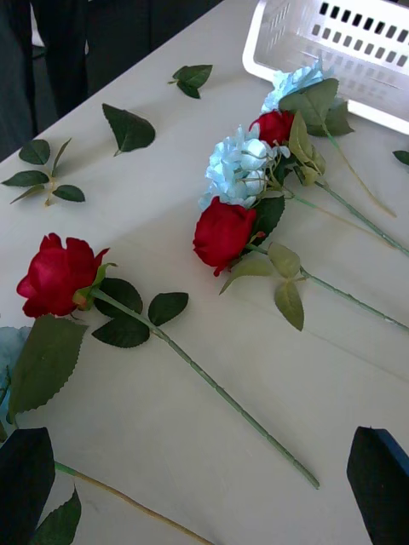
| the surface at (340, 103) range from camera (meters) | 0.573 |
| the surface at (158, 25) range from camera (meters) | 2.279 |
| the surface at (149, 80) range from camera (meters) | 0.611 |
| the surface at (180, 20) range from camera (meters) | 2.367 |
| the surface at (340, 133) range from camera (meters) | 0.584 |
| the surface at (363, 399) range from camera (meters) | 0.348 |
